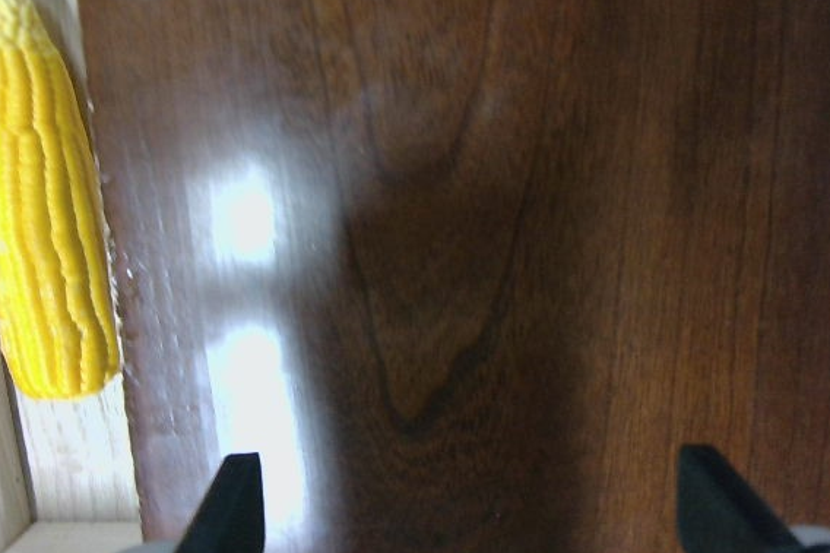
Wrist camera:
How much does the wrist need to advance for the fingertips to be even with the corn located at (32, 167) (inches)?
4.5 inches

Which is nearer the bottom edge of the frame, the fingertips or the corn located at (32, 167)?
The fingertips

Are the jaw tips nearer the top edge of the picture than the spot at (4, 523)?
Yes

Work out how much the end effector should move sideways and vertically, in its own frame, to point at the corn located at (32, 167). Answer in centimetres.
Left 16.3 centimetres, up 6.6 centimetres

